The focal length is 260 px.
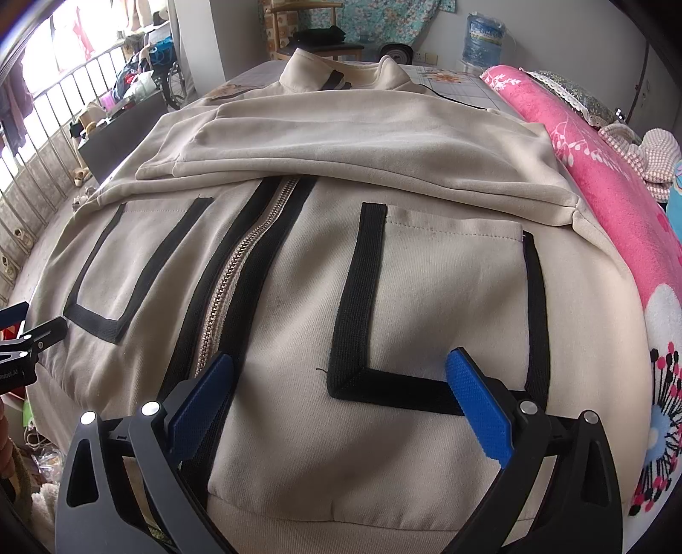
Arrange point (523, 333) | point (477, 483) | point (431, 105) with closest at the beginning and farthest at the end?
point (477, 483)
point (523, 333)
point (431, 105)

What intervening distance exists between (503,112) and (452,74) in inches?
11.43

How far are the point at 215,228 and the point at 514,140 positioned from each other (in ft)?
0.926

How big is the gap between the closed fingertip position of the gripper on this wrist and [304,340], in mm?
26

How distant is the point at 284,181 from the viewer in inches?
7.28

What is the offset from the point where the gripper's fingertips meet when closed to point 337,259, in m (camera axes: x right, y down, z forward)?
(-0.001, -0.049, 0.011)

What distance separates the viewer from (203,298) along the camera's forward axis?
127mm

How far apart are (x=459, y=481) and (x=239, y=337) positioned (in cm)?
12.1

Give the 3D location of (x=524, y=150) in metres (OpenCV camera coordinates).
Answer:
(0.177, -0.125, 0.178)

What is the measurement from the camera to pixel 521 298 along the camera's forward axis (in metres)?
0.124

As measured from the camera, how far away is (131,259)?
0.493 feet

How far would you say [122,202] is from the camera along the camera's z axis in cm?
18.9

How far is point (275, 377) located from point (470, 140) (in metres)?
0.239

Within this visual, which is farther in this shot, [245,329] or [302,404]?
[245,329]

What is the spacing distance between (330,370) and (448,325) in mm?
59

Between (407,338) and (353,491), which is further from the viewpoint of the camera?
(407,338)

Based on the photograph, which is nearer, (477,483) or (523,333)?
(477,483)

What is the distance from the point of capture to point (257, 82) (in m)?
0.379

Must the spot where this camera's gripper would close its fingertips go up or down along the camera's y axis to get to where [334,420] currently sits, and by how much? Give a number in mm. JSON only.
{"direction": "down", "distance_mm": 20}

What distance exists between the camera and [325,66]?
0.265 m

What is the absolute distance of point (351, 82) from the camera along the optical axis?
0.960 ft

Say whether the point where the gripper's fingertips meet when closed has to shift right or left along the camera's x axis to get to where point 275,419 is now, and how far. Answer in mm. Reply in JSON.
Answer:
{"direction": "left", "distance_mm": 27}

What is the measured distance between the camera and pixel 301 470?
0.276 feet

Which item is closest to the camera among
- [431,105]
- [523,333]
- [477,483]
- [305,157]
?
[477,483]

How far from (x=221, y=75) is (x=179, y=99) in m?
0.580

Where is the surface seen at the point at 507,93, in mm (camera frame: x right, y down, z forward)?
(385, -430, 384)

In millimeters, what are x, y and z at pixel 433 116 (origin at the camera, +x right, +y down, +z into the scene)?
(94, -163, 209)
